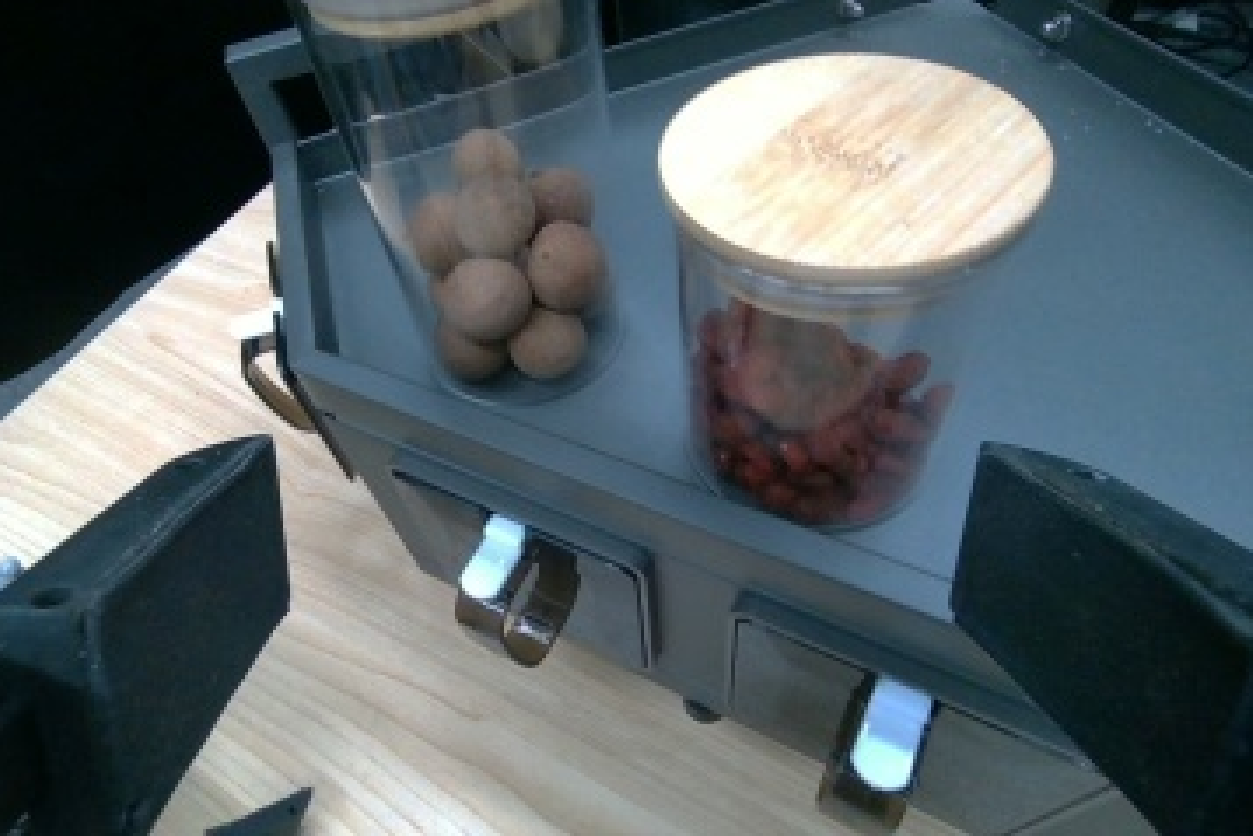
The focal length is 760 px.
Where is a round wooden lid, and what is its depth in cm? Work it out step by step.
Position in the image: (855, 162)
Edge pixels: (659, 169), (1051, 169)
Size in the image = 1051 - 659 = 392 px
True size ~ 6.5 cm
Depth = focal length * true size / size in the image = 760 * 6.5 / 392 = 12.6 cm
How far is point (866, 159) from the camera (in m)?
0.14
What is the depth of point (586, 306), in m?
0.21
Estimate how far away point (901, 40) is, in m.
0.31
